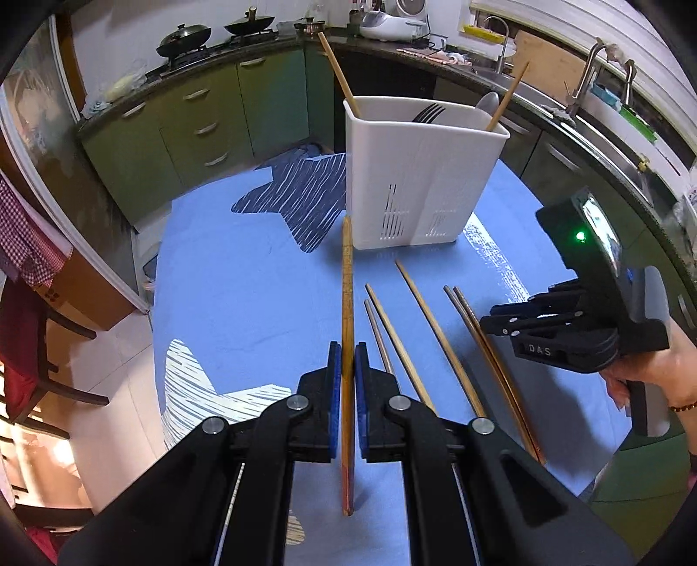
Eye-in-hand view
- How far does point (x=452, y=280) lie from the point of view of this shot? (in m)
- Roughly 0.287 m.
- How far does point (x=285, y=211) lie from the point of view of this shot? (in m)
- Roughly 0.339 m.
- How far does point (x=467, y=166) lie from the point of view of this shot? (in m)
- Roughly 0.207 m.
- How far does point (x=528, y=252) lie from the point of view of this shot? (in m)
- Roughly 0.314 m.
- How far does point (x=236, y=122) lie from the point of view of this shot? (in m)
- Roughly 1.216 m.
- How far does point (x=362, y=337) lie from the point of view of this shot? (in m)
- Roughly 0.252 m.
